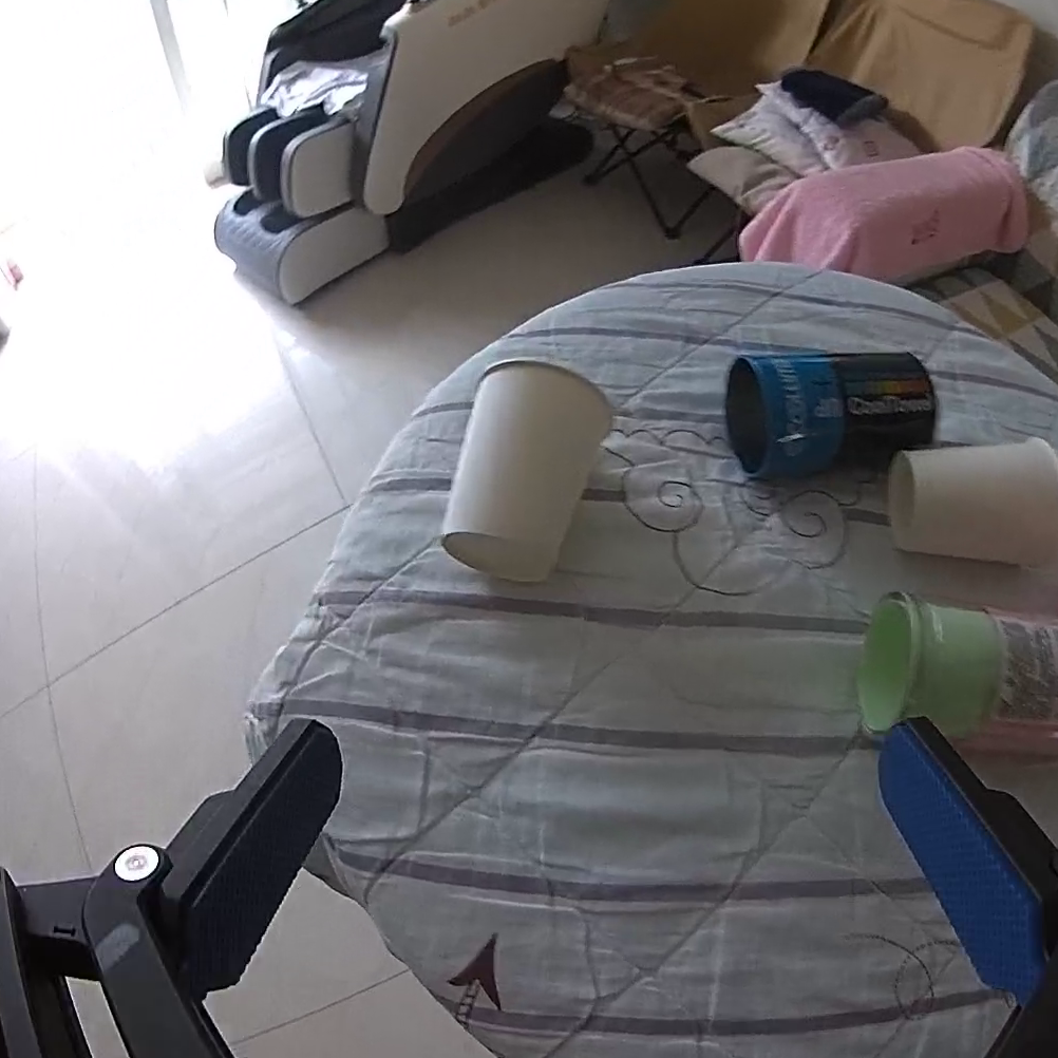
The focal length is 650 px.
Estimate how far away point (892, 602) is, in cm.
26.8
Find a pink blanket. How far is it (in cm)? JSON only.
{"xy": [922, 214], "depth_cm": 85.6}
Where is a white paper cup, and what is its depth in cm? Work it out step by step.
Location: (541, 419)
Endpoints: (479, 569), (560, 366)
Span in pixels = sqrt((560 - 479)^2 + (569 - 366)^2) = 219 px
Physical span: about 10.0 cm
Distance from the camera = focal length * physical span / span in pixels = 650 * 10.0 / 219 = 29.7 cm
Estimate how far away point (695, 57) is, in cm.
155.1
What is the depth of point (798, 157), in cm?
115.4
